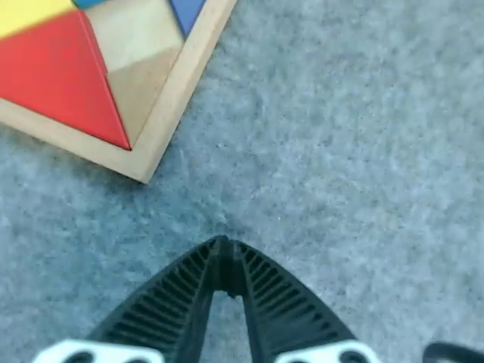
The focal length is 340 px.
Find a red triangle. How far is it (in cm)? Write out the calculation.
Location: (53, 67)
Edges: (20, 104), (105, 78)
Apparent size = √((105 − 20)² + (104 − 78)²) = 89 px
Actual size ≈ 3.7 cm
Depth = focal length × actual size / apparent size = 340 × 3.7 / 89 = 14.1 cm
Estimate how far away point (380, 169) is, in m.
0.141
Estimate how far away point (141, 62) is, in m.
0.144
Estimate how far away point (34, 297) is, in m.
0.137
